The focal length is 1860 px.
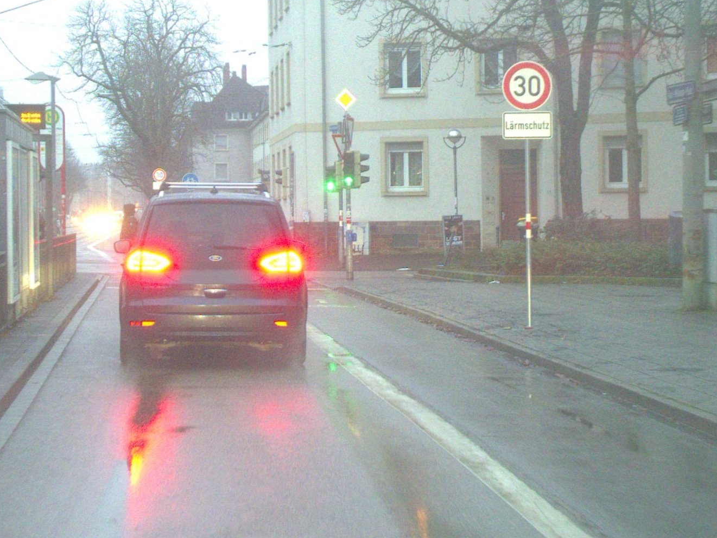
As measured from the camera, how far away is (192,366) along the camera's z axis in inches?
678

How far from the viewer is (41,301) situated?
2460cm

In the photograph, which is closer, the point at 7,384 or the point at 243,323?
the point at 7,384

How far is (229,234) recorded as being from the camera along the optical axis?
17.3 meters

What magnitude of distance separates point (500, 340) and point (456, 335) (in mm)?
539

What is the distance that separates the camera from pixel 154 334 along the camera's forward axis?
17149mm

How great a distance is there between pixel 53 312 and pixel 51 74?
36.0 ft

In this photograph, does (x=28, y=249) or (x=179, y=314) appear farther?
(x=28, y=249)

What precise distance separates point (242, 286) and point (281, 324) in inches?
20.1

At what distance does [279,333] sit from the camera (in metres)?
17.2

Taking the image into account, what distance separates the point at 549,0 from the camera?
45.9 meters

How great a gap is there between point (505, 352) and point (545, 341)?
2.02m

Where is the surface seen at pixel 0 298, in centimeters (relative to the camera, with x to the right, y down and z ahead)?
(-361, 29, 1871)

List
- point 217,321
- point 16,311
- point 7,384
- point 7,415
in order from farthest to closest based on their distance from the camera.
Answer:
point 16,311, point 217,321, point 7,384, point 7,415

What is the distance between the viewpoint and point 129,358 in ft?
58.6

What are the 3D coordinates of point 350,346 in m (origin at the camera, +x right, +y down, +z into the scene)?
(-0.09, 0.85, 20.41)

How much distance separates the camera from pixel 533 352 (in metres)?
19.8

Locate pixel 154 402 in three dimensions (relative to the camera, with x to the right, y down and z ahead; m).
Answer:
(-1.89, 1.23, 17.22)

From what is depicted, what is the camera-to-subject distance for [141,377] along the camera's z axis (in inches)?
670

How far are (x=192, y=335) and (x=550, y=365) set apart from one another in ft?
12.4

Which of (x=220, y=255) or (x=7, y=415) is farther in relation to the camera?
(x=220, y=255)

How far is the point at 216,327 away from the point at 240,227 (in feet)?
3.10

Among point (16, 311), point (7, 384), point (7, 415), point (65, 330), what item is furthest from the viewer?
point (65, 330)
